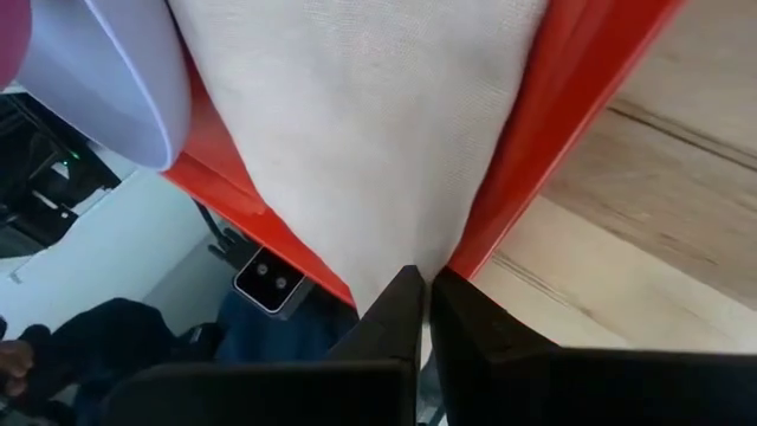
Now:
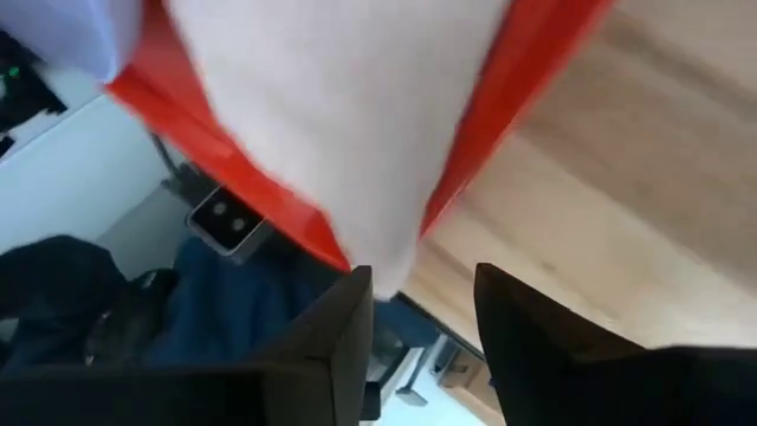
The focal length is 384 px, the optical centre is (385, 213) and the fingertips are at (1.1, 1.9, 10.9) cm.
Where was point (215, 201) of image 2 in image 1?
[257, 263]
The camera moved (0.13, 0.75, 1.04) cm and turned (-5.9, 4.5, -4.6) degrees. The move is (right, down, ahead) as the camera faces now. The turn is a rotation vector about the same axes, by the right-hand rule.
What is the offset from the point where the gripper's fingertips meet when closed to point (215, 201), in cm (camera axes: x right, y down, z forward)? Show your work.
Same point in image 1: (257, 263)
Lens distortion: small
With the camera's turn undone = (257, 263) rotated by (5.9, -4.5, 4.6) degrees = (221, 212)
Parallax in y = 212 - 201 = 11 px
Pixels from centre = 212 - 213 = -1 px
Depth = (focal length * move down - pixels from centre * move ahead) / parallax = (384 * 0.75 - (-1) * 1.04) / 11 = (288 - (-1.04)) / 11 = 289.04 / 11 = 26.3 cm
Right of the camera = (x - centre x) * depth / focal length = (215 - 385) * 26.3 / 384 = -11.6 cm
Down from the camera = (y - centre y) * depth / focal length = (201 - 213) * 26.3 / 384 = -0.8 cm
From the fingertips = (right, down, depth) - fingertips = (-11.6, -0.8, 26.3) - (1.1, 1.9, 10.9) = (-12.7, -2.7, 15.4) cm
If I closed now, would that point be between the fingertips? no
